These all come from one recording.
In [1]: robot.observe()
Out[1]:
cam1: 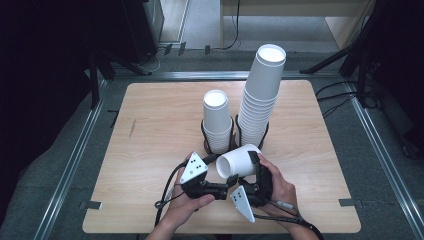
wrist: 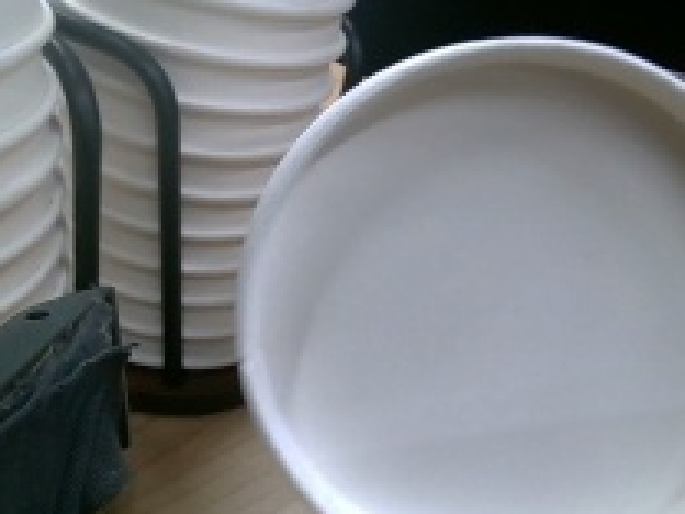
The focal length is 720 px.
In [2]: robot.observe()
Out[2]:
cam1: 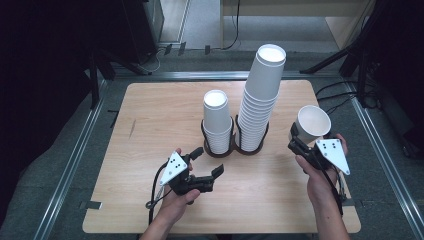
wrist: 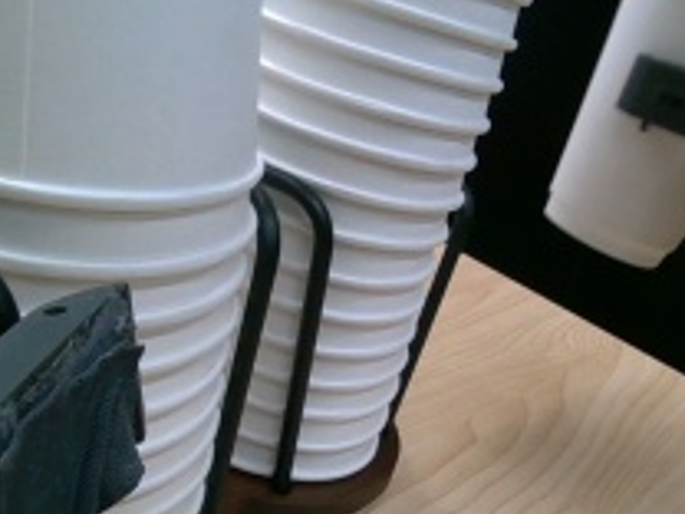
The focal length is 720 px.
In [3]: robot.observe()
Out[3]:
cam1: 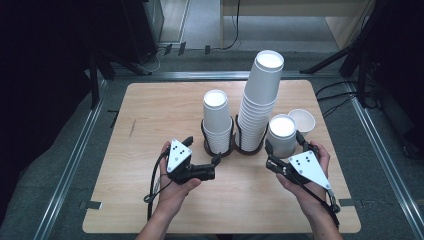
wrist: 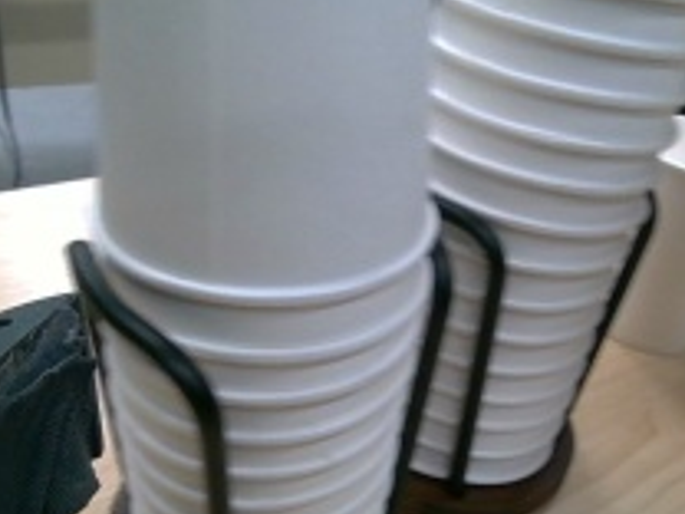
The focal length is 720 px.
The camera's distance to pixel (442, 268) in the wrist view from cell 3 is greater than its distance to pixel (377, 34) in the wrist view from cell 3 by 0.06m.
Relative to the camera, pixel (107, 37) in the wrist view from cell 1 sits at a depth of 0.19m.
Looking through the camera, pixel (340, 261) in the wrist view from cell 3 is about 0.15m away.
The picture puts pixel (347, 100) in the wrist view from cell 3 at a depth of 0.14m.
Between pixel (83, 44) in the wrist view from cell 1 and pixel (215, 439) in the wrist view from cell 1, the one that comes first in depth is pixel (83, 44) in the wrist view from cell 1.
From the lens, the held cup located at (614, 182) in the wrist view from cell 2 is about 0.31m away.
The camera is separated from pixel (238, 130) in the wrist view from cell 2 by 0.17m.
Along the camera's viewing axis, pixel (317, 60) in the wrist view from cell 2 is 0.22m out.
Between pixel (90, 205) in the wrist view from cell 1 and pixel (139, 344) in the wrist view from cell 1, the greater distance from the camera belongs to pixel (139, 344) in the wrist view from cell 1.
